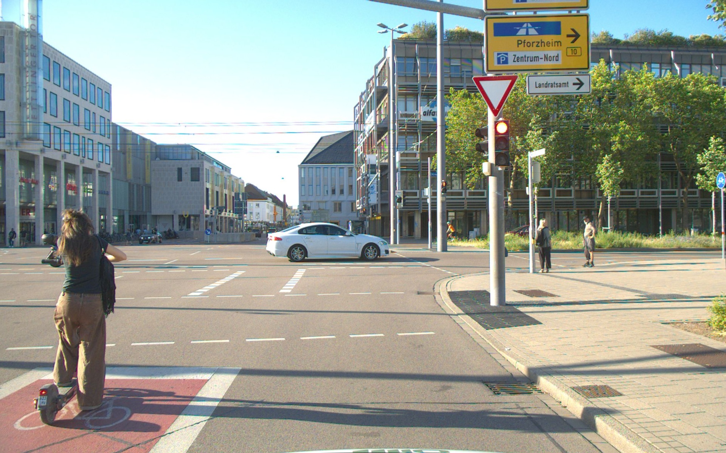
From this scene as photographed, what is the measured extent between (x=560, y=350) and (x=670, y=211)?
71.6 metres

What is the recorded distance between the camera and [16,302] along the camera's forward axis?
11.4 meters

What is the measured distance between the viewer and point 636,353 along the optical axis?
6866mm

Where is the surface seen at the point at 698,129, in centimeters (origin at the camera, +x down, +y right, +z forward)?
(-1022, 3773, 6984)

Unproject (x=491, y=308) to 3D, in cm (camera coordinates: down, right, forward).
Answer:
(146, 218, 1087)

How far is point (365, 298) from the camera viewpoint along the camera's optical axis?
40.2 ft

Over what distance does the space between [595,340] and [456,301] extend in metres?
4.56

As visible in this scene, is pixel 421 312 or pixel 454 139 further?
pixel 454 139

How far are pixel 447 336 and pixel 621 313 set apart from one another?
3.20m

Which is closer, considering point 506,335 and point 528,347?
point 528,347

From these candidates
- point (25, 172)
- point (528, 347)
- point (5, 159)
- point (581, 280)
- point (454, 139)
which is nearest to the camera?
point (528, 347)

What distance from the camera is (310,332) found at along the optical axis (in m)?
8.54

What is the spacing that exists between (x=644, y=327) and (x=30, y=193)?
7451 cm

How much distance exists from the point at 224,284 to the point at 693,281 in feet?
36.9

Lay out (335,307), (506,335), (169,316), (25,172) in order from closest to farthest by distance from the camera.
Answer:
1. (506,335)
2. (169,316)
3. (335,307)
4. (25,172)

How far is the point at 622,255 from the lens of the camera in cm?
2621

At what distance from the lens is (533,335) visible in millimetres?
8213

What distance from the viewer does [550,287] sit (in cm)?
1400

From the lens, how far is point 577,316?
9.54 metres

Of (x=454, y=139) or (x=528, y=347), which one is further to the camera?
(x=454, y=139)

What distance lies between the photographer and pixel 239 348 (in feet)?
24.5

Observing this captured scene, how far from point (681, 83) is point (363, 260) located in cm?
4966

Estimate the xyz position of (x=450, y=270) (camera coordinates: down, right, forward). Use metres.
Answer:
(1.47, 2.62, 19.75)
